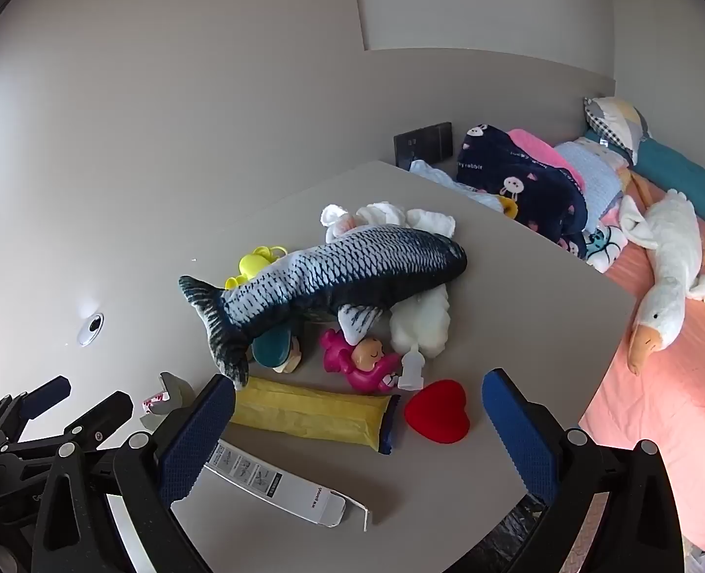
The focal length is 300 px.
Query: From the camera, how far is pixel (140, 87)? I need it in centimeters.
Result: 24.2
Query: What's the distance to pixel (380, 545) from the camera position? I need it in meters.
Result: 0.141
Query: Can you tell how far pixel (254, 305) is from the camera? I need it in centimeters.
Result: 19.2
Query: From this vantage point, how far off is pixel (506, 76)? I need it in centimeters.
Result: 59.3
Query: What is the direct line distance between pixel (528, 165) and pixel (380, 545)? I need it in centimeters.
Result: 62.1
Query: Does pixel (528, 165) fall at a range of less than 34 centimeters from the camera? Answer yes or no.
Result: No.
